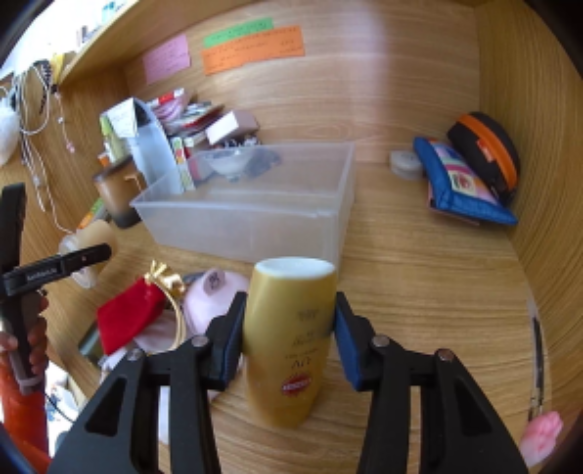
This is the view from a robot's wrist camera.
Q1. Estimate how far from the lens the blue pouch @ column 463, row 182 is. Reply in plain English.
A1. I'd estimate 201mm.

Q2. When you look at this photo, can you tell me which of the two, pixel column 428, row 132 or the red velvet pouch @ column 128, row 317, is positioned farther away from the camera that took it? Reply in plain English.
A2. Probably pixel column 428, row 132.

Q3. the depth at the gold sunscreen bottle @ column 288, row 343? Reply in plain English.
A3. About 85mm.

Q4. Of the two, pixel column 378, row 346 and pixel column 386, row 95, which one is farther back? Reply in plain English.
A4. It would be pixel column 386, row 95.

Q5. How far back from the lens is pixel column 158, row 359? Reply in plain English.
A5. Estimated at 65mm.

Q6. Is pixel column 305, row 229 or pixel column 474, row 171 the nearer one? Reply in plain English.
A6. Should be pixel column 305, row 229.

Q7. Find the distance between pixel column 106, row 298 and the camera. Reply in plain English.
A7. It's about 219mm away.

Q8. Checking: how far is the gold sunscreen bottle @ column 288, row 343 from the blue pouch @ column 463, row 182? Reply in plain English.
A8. About 263mm.

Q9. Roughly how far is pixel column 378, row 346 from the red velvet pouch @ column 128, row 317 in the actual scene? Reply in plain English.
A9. My estimate is 162mm.

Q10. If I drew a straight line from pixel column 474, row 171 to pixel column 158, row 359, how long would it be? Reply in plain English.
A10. I get 352mm.

